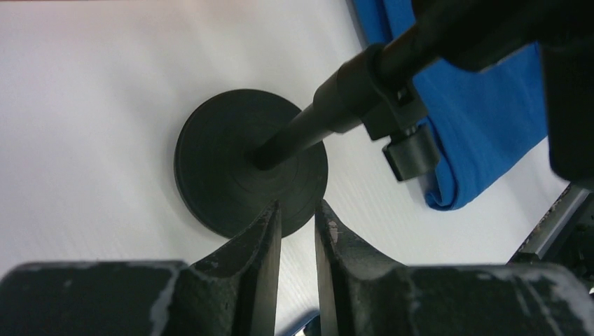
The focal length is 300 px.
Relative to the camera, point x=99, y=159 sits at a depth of 0.186 metres.
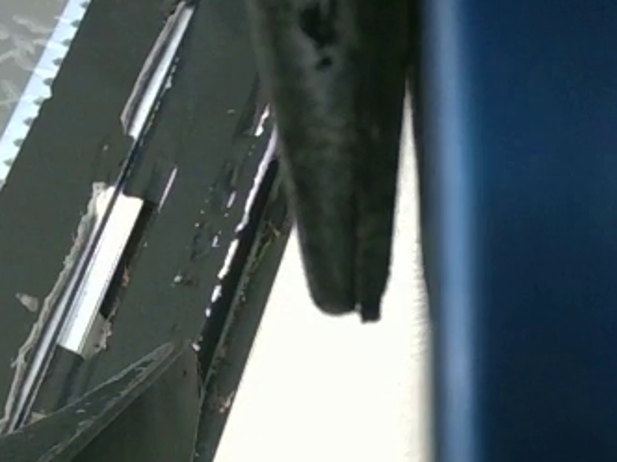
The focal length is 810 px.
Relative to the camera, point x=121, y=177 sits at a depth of 0.359 metres.
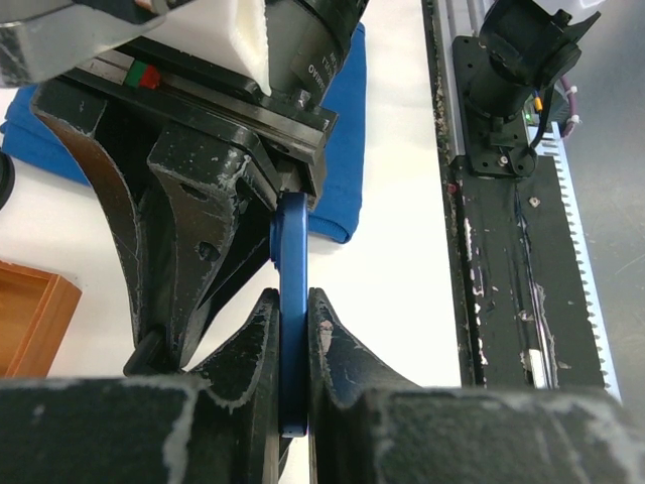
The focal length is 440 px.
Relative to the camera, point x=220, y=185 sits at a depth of 0.101 metres.
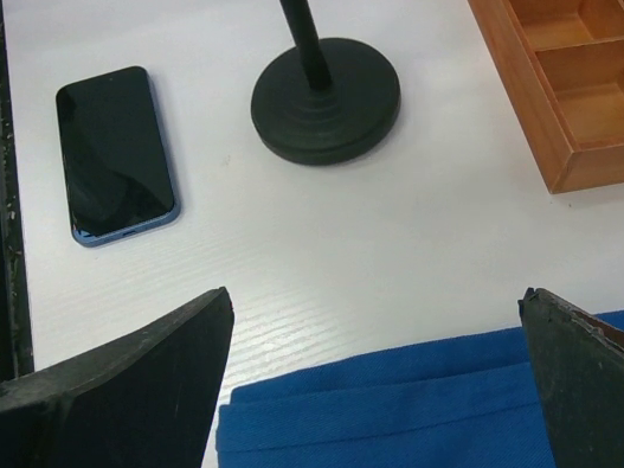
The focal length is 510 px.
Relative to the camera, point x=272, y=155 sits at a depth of 0.382 metres.
